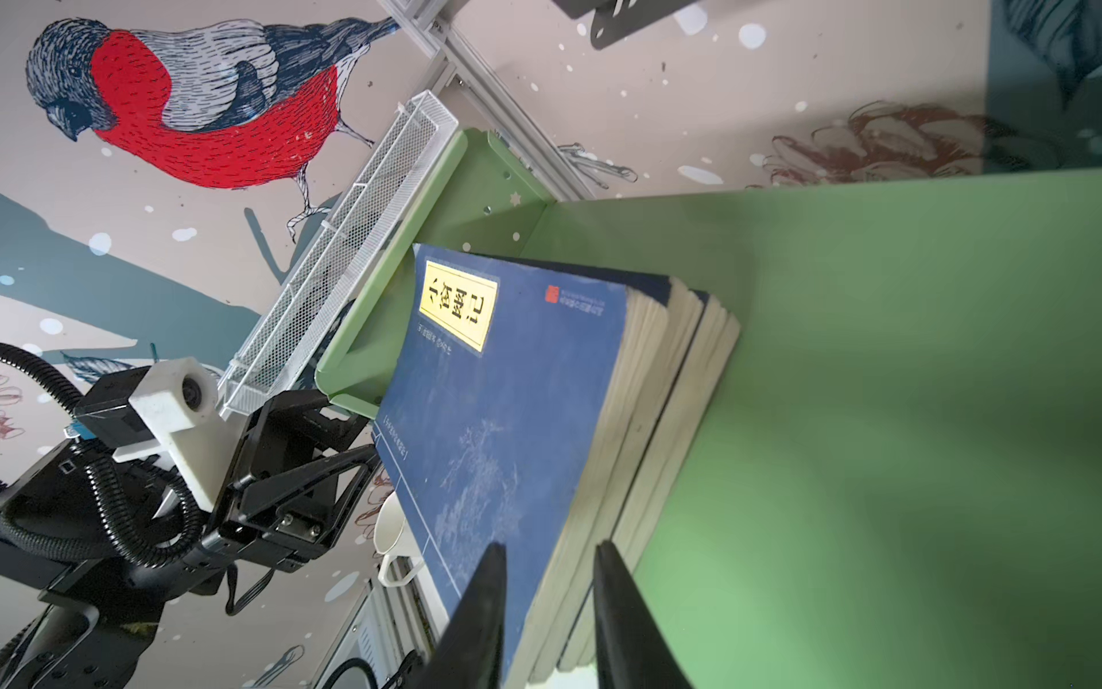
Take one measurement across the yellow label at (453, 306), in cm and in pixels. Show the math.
Actual span ≈ 3.1 cm
Edge pixels: (446, 329), (465, 272)
Span in the image = √((465 − 446)² + (329 − 272)²) = 60 px
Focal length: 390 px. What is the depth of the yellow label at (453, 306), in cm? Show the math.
Depth = focal length × actual span ÷ span in the image = 390 × 3.1 ÷ 60 = 20.1 cm
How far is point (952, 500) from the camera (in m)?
0.097
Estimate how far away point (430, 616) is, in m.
0.596
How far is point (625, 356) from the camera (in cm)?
11.4
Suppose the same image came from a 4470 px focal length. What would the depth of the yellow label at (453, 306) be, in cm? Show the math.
Depth = focal length × actual span ÷ span in the image = 4470 × 3.1 ÷ 60 = 230.9 cm
